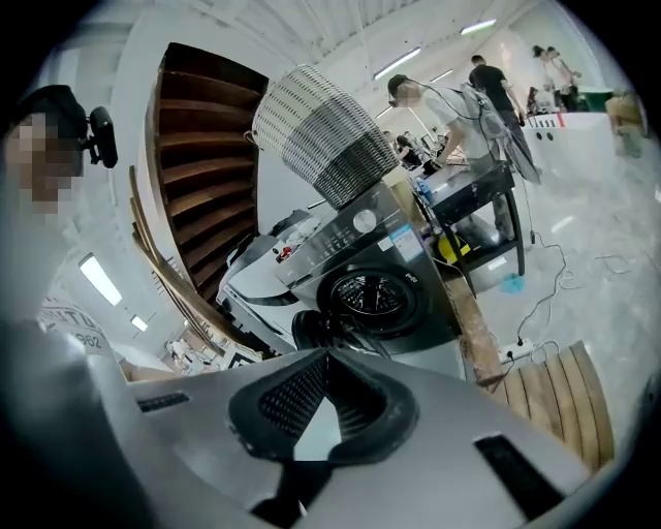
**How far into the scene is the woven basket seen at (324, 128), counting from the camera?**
347 mm from the camera.

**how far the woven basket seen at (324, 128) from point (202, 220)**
About 1601 mm.

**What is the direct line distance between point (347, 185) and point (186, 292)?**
It's about 1907 mm.

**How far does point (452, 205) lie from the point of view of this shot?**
It's roughly 641 mm from the lens.

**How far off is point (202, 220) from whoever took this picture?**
1292 mm.

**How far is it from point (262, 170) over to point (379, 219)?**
approx 1931 mm

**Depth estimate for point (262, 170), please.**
Estimated at 1668 mm.

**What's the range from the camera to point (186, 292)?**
Roughly 1325 mm.

